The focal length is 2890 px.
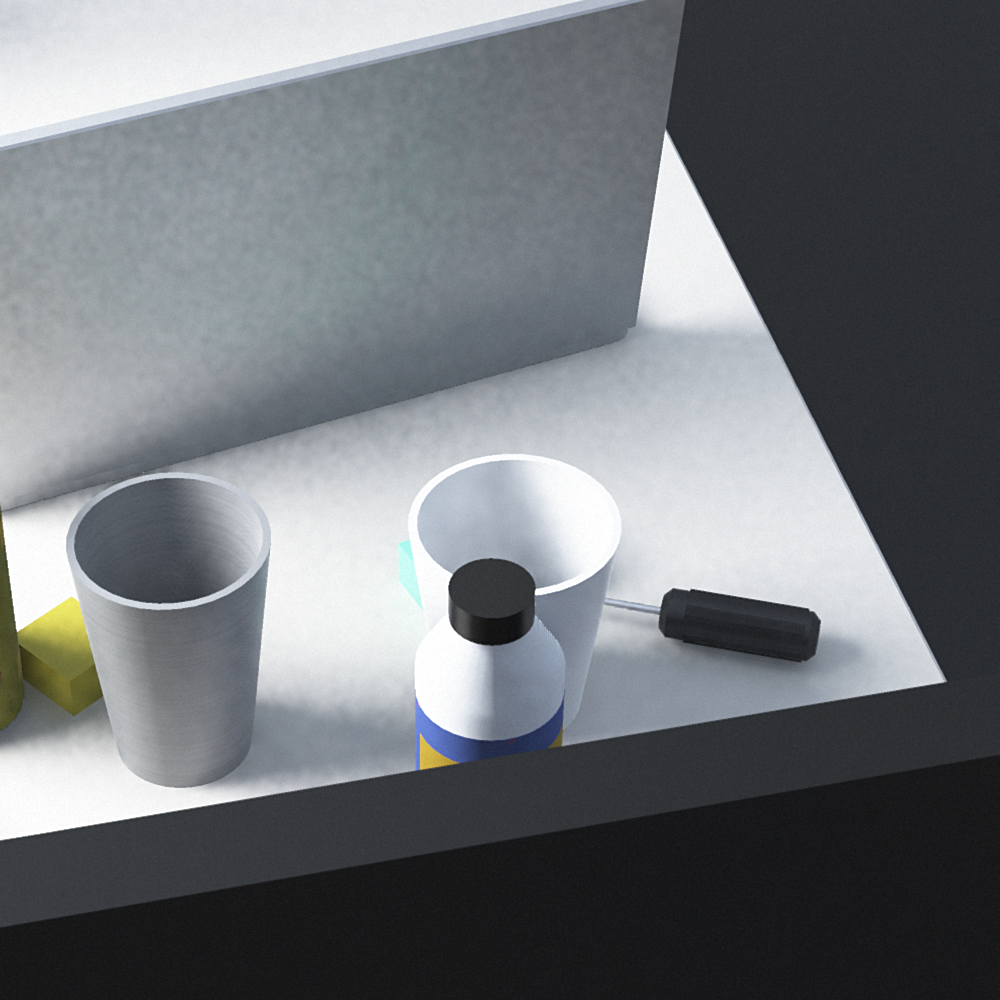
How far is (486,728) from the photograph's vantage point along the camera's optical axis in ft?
3.264

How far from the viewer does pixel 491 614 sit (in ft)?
3.205

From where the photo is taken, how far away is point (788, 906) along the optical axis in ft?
1.782

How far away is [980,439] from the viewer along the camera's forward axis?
2551 mm

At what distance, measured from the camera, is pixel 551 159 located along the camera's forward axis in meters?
1.173

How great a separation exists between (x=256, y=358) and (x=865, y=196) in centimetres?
172.1

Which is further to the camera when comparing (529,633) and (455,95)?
(455,95)

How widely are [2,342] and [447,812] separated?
0.638 meters

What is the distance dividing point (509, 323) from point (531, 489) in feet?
0.540

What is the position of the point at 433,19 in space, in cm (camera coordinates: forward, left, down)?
(147.8, 3.4, -24.5)

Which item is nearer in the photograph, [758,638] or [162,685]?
[162,685]

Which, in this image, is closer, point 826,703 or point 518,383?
point 826,703

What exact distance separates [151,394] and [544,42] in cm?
21.4

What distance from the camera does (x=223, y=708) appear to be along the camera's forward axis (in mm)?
1049

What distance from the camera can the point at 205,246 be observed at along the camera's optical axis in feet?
3.691

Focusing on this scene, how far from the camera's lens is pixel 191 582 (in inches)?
42.46

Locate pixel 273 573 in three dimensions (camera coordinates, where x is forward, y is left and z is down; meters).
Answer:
(1.163, 0.091, 0.030)
